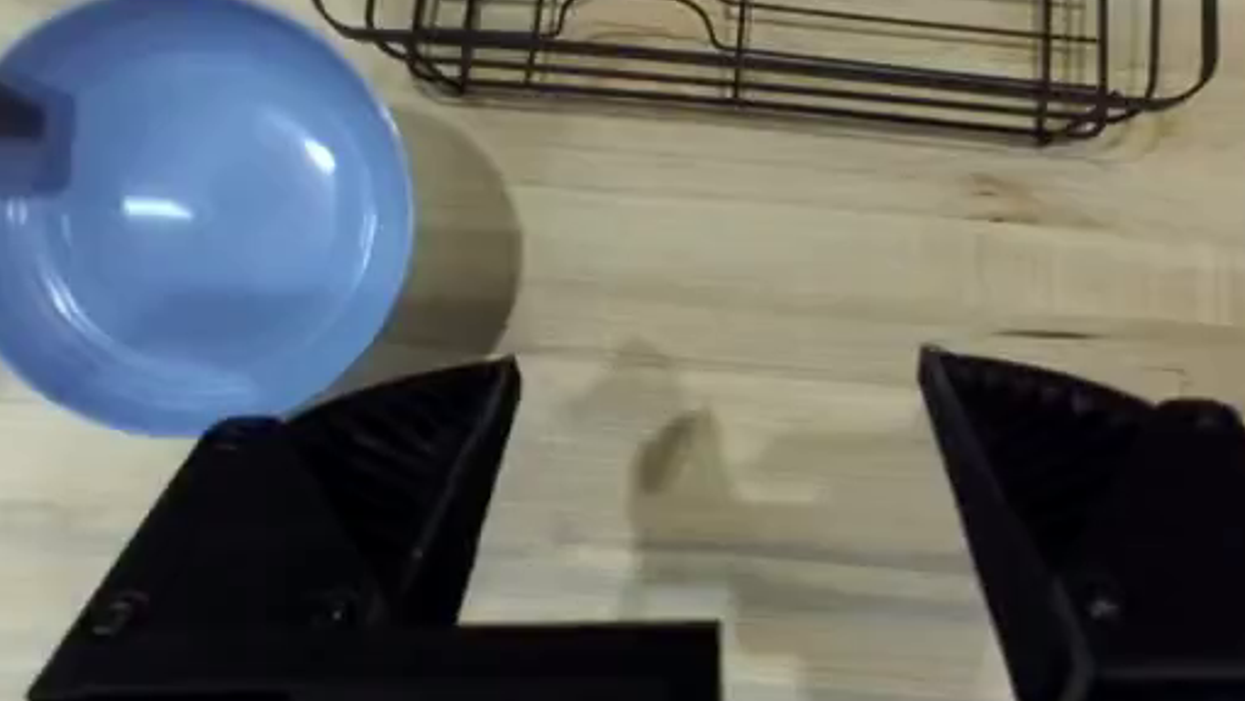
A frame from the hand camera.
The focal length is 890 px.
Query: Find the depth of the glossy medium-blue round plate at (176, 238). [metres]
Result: 0.367 m.
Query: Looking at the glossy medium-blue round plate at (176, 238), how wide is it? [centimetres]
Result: 15.0 cm.
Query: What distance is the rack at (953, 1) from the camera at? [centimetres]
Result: 49.7 cm.
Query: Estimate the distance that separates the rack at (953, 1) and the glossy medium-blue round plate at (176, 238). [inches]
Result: 15.9 in.
